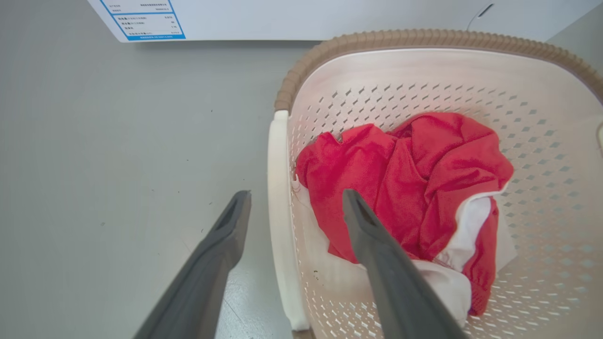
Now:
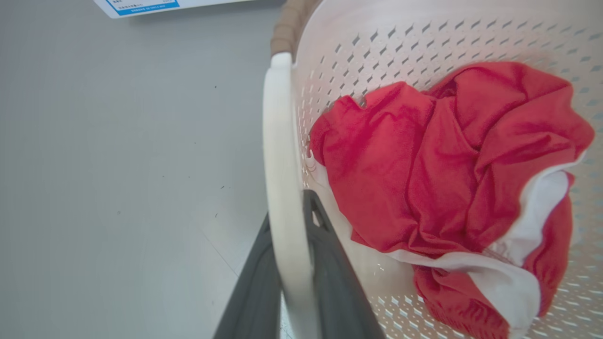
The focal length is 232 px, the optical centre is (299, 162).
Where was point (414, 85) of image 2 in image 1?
[381, 127]
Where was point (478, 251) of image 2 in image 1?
[429, 259]
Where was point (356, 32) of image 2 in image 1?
[335, 89]
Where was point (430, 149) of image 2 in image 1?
[392, 178]
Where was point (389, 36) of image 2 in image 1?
[359, 92]
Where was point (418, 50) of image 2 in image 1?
[382, 102]
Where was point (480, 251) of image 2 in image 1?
[430, 260]
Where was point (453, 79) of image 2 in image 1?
[410, 124]
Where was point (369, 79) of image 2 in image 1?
[345, 121]
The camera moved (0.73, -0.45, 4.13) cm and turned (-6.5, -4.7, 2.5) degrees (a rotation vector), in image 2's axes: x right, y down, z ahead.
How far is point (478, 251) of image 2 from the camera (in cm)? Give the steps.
In image 1: (429, 259)
Lens distortion: too large to triangulate
Estimated depth ≈ 16.4 cm
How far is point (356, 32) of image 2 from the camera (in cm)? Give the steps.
In image 1: (335, 89)
Lens distortion: small
Without the rotation = (335, 89) rotated by (6.5, 4.7, -2.5) degrees = (353, 55)
Disparity in y = 55 − 32 = 23 px
Pixels from centre = 55 − 162 = -107 px
Depth = (focal length × move down − pixels from centre × move ahead) / disparity = (232 × (-0.45) − (-107) × 4.13) / 23 = (-104.4 − (-441.91)) / 23 = 337.51 / 23 = 14.7 cm
